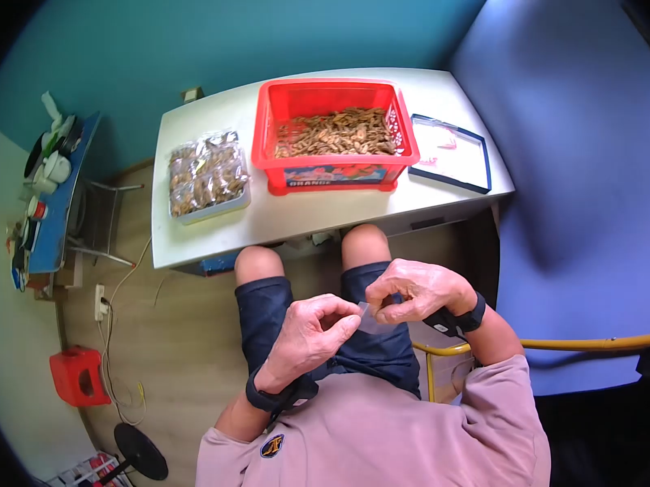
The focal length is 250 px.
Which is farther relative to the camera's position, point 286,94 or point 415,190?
point 415,190

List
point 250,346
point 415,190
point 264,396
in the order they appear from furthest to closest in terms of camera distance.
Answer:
point 415,190 → point 250,346 → point 264,396

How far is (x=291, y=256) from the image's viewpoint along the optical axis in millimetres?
776

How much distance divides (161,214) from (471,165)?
0.769 meters

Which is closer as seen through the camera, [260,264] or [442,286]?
[442,286]

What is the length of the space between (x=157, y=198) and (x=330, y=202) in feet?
1.378

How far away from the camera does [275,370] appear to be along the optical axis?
25.4 centimetres

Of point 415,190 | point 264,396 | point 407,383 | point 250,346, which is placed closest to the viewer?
point 264,396

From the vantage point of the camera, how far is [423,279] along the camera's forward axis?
26.7 cm

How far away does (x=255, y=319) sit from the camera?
0.446m

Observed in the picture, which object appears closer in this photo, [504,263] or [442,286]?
[442,286]

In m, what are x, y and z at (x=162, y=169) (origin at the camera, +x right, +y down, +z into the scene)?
(-0.412, -0.187, 0.512)

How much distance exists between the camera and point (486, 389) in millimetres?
244

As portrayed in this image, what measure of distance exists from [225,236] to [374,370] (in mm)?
407

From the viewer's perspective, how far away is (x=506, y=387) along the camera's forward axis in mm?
222

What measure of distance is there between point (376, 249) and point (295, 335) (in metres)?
0.261

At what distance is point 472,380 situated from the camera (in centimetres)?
28.5

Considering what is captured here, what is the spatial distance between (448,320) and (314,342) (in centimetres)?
20.3

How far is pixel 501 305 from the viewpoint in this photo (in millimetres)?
552

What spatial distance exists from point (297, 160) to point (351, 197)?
0.473ft

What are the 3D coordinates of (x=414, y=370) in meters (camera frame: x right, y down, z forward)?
(0.188, 0.269, 0.452)

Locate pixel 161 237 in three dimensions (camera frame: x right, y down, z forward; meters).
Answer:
(-0.376, -0.017, 0.484)

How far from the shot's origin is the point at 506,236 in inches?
21.87
